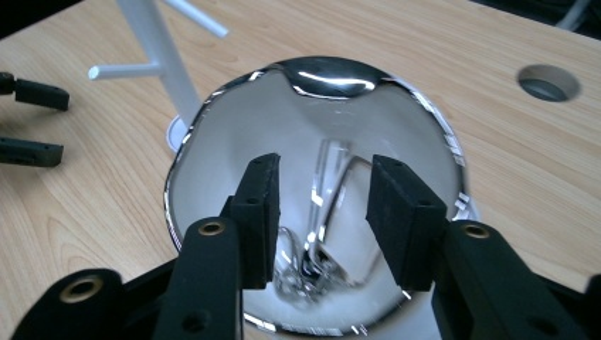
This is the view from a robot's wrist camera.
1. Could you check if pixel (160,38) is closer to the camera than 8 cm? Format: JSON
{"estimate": false}
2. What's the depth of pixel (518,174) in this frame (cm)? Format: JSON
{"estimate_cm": 22.5}
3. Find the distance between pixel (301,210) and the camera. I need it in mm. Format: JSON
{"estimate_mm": 177}
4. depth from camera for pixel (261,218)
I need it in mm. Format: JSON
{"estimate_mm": 76}
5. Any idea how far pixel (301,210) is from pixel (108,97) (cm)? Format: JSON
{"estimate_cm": 26.2}
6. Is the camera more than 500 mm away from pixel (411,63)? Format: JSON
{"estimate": false}
